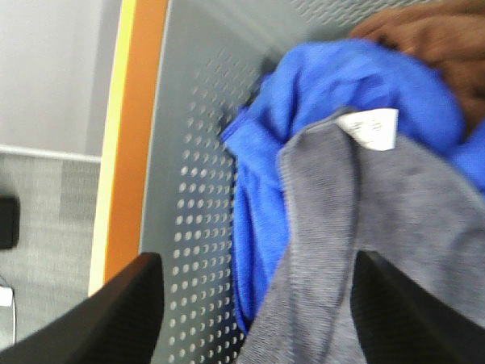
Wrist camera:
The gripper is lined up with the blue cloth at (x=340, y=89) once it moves 5.9 centimeters to the right and 3.2 centimeters up.
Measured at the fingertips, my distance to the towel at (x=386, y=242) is 14.3 centimeters.
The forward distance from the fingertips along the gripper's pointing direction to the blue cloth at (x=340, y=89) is 16.9 centimeters.
